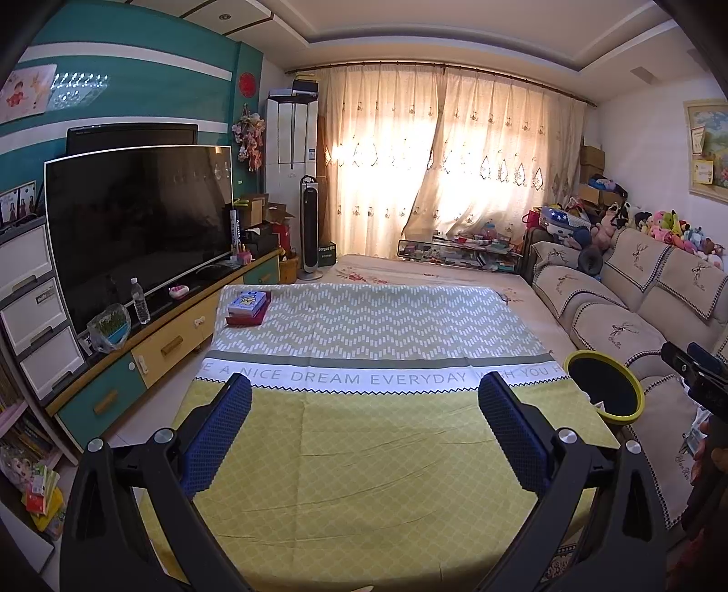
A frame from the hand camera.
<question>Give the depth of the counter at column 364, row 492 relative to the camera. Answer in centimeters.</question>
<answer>about 22.3 centimeters</answer>
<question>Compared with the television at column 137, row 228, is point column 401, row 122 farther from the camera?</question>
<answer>yes</answer>
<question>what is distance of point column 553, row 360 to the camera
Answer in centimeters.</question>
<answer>about 41.0 centimeters</answer>
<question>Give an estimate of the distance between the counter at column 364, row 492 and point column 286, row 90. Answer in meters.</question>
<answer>about 2.893 meters</answer>
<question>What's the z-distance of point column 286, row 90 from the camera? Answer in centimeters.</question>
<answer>about 202.5 centimeters</answer>
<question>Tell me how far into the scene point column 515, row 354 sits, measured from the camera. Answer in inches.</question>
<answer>about 16.9 inches</answer>
